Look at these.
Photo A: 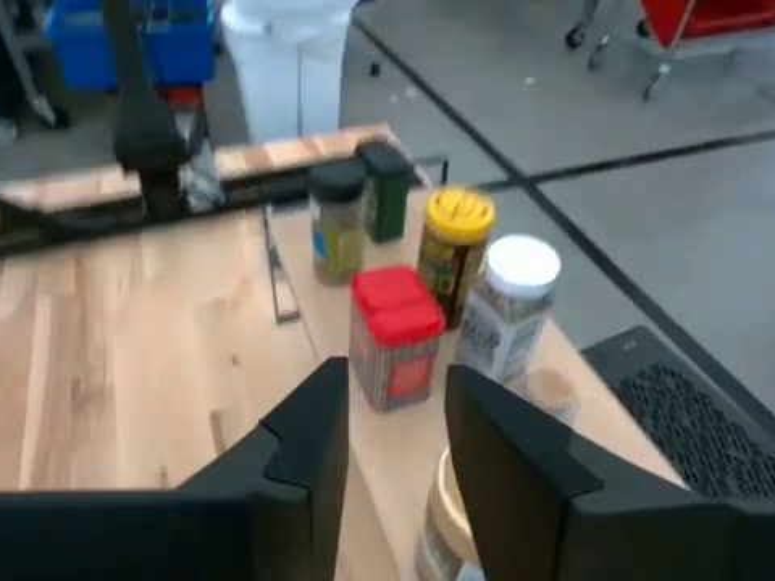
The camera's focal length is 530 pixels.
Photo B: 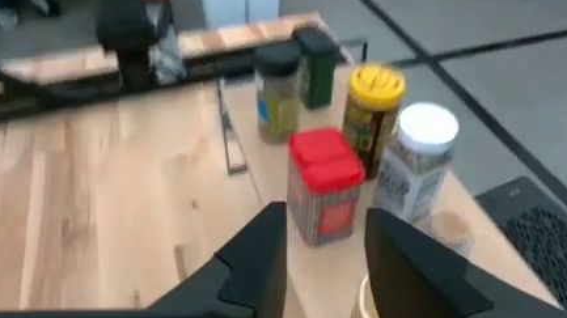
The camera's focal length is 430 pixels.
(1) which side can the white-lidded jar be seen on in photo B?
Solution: Right.
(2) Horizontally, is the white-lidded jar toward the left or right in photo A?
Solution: Right.
